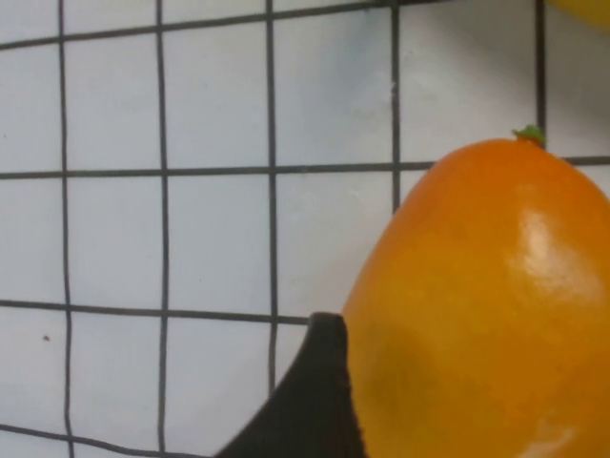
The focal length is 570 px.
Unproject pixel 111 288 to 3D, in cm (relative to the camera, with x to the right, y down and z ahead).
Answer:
(-6.9, 1.9, 21.0)

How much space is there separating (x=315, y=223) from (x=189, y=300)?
0.053 meters

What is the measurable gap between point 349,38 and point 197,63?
0.052 metres

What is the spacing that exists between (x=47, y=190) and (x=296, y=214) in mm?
100

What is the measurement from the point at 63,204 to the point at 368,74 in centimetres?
12.2

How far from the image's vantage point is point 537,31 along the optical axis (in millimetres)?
159

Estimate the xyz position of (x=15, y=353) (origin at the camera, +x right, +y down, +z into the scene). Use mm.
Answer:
(-111, 45, 225)

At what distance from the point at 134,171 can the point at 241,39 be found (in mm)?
59

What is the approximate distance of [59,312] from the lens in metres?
0.218

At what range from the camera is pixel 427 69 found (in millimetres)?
169

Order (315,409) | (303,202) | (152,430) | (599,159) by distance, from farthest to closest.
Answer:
(152,430)
(303,202)
(599,159)
(315,409)

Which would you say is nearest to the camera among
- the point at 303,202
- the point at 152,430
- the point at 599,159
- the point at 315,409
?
the point at 315,409

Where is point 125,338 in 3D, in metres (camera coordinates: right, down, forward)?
(-0.064, 0.037, 0.209)

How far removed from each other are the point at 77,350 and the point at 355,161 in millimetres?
126

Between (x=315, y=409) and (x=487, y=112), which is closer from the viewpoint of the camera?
(x=315, y=409)

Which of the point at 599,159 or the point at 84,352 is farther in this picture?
the point at 84,352

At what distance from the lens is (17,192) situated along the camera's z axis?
222mm

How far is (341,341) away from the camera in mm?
101

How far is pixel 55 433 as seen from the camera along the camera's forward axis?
0.725 feet

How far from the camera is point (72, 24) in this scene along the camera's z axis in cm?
21.0

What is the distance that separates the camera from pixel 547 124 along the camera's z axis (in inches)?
6.26

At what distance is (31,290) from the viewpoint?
221 millimetres
